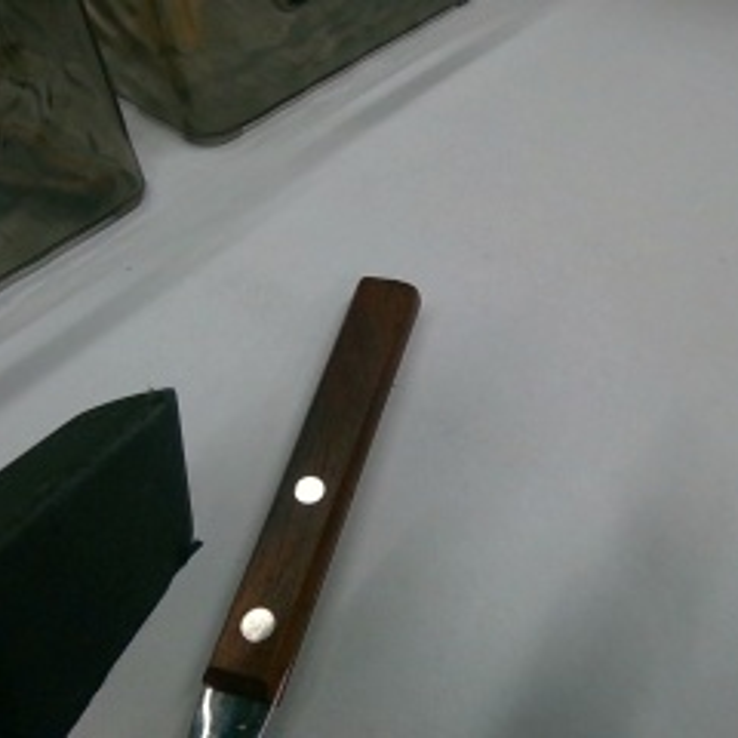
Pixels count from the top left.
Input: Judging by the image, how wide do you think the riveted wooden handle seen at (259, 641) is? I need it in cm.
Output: Approx. 1.4 cm
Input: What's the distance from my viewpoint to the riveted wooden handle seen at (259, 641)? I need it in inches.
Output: Approx. 4.6 in
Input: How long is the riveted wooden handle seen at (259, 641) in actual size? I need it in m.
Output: Approx. 0.095 m
